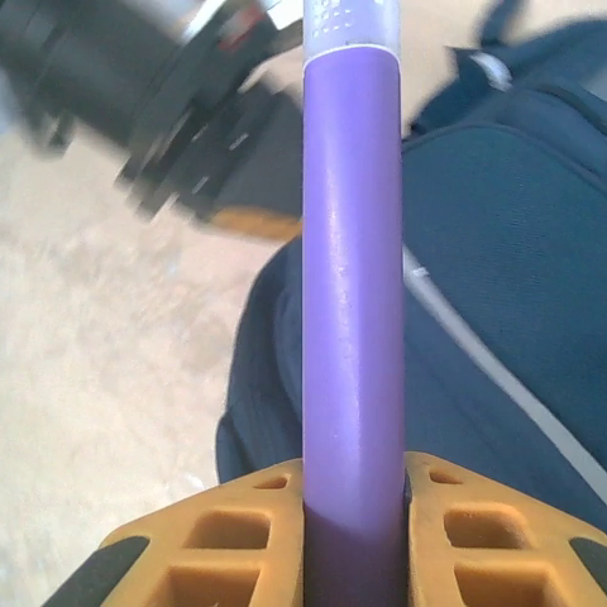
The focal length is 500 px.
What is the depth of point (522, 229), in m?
0.254
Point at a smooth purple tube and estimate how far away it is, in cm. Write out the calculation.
Location: (352, 253)
Edges: (303, 303), (403, 303)
Span in pixels = 403 − 303 = 100 px
Actual span ≈ 1.4 cm
Distance from the camera = focal length × actual span / span in pixels = 500 × 1.4 / 100 = 7.0 cm
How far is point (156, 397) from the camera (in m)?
0.342
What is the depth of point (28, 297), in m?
0.417
